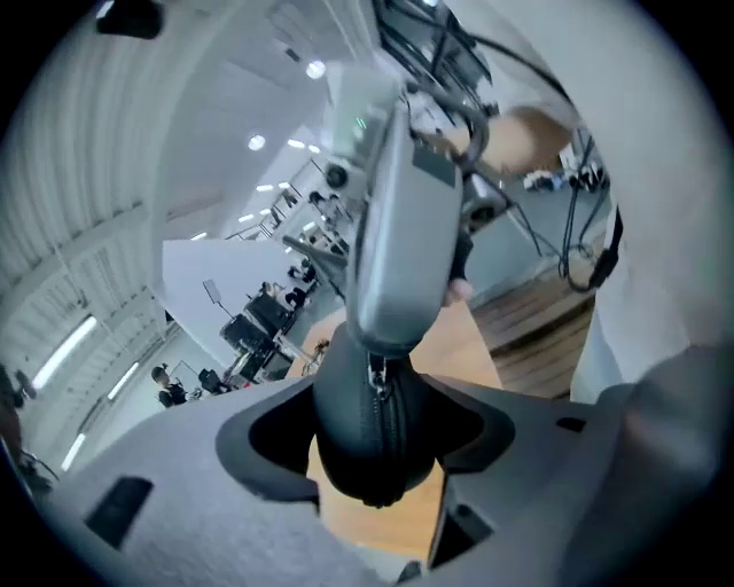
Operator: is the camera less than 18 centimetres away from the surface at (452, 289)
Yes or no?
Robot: yes
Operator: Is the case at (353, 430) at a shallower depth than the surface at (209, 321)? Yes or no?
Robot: yes
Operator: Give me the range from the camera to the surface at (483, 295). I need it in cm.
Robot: 112.6
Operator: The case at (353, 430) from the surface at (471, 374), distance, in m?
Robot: 0.382
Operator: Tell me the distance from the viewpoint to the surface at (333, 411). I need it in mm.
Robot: 65
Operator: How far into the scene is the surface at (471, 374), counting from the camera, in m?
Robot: 0.330
